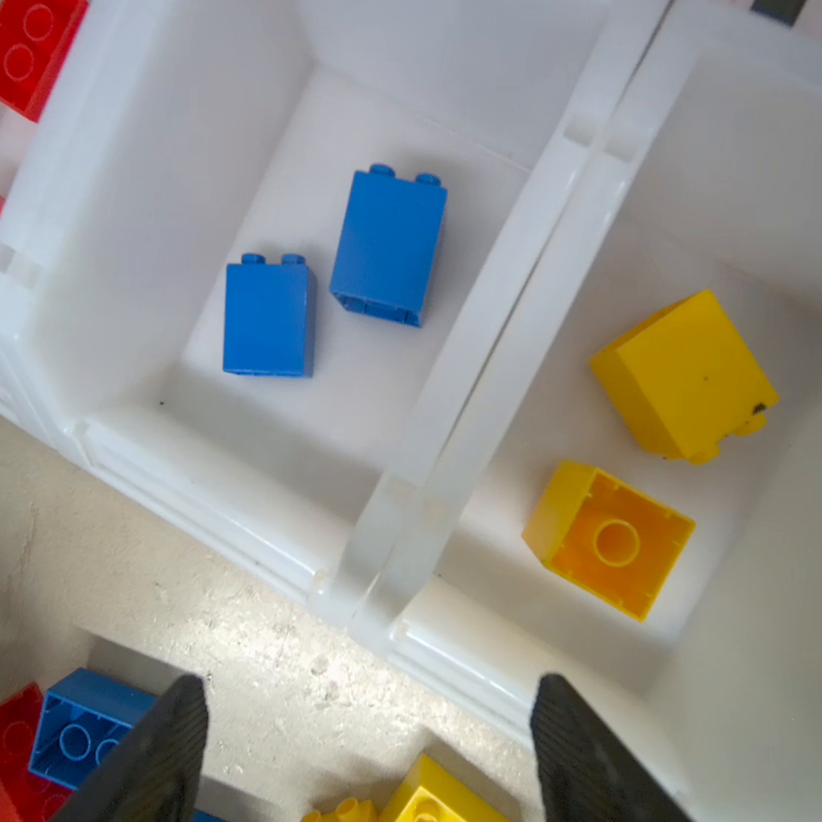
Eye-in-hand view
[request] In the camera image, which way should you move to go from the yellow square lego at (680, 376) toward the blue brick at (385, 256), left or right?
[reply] left
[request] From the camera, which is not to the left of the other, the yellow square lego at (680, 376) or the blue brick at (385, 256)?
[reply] the yellow square lego
